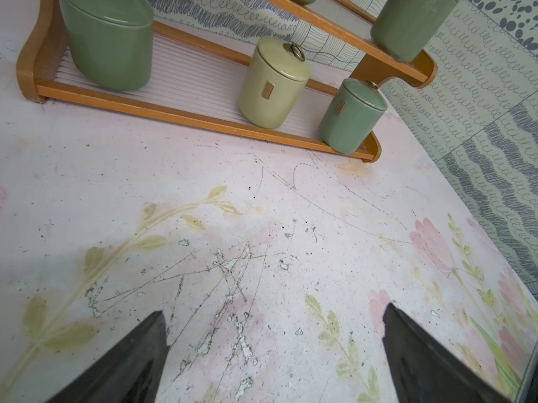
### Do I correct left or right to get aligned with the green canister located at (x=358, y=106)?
I'd say right.

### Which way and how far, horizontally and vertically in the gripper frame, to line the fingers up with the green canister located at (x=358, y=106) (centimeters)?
It's 11.9 centimeters to the right and 4.8 centimeters up in the gripper's frame.

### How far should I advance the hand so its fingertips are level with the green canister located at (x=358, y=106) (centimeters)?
Around 28.5 centimeters to go.

